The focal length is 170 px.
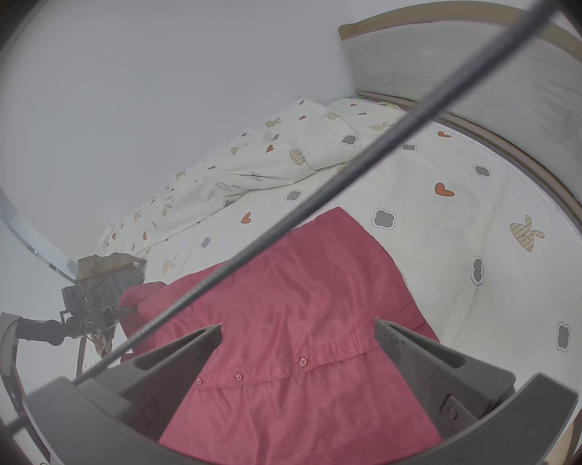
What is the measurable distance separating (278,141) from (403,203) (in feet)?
1.504

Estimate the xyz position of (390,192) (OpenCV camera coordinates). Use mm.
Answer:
(200, -84, 316)

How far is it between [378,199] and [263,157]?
348mm

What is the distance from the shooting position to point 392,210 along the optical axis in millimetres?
289

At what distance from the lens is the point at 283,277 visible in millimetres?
292

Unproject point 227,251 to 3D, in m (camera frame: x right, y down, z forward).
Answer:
(-0.156, 0.045, 0.411)

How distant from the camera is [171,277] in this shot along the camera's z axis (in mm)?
452

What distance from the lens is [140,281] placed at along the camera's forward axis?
1.686 ft

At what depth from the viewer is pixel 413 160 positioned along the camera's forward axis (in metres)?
0.344

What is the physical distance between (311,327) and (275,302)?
2.94 inches

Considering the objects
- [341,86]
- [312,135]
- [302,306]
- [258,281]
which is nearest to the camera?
[302,306]

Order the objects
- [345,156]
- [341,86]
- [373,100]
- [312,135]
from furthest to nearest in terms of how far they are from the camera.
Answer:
[341,86], [373,100], [312,135], [345,156]

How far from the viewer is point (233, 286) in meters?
0.322

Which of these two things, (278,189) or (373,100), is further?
(373,100)

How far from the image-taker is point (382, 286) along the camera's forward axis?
212mm

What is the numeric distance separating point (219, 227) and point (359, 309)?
42.8 centimetres

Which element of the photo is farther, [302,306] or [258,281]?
[258,281]

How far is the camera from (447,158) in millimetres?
307

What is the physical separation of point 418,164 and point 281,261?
37.7 cm

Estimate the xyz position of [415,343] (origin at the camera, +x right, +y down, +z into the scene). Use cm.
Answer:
(5.4, 4.8, 5.5)

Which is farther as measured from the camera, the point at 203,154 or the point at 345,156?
the point at 203,154

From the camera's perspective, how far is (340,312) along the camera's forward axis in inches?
8.58

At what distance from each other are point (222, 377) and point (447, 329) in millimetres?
335
